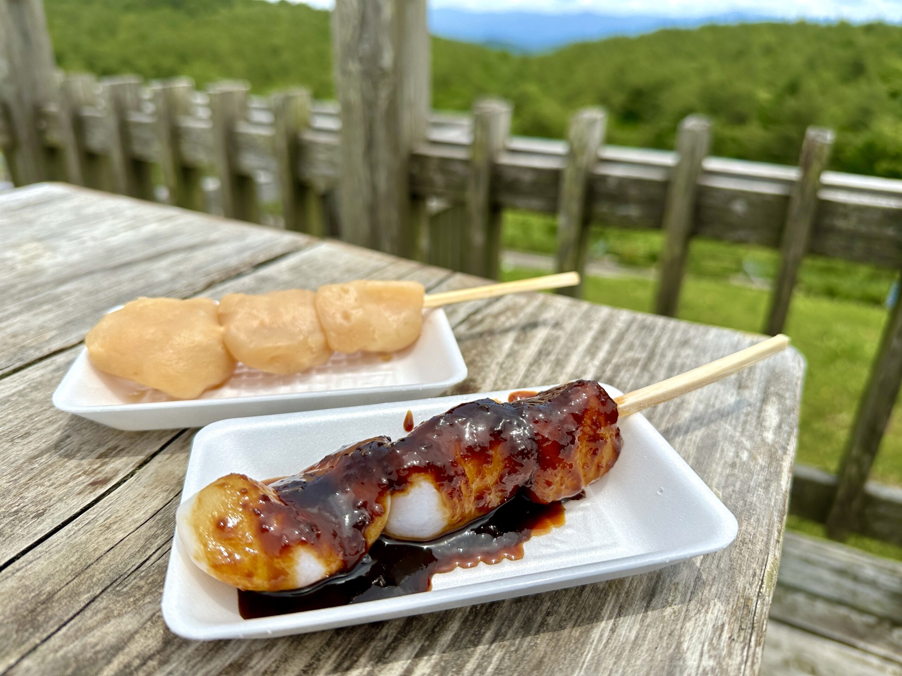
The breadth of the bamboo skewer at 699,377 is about 5 millimetres.
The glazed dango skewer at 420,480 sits 219 millimetres from the camera.
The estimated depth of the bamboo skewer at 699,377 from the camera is 259 millimetres.
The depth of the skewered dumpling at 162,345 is 275 millimetres.
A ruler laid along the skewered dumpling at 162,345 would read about 47 millimetres.
